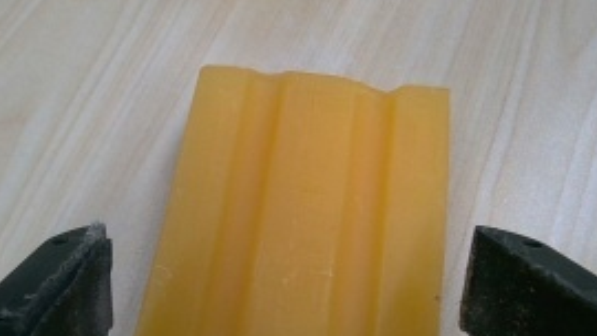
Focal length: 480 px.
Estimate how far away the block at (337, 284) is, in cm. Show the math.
Actual size ≈ 6.9 cm
Edge pixels: (150, 271), (442, 292)
Size in pixels = √((442 - 150)² + (292 - 271)²) = 293 px
Depth = focal length · actual size / size in pixels = 480 · 6.9 / 293 = 11.3 cm
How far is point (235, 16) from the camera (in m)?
0.18
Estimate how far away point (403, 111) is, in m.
0.13
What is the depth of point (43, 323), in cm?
6.7
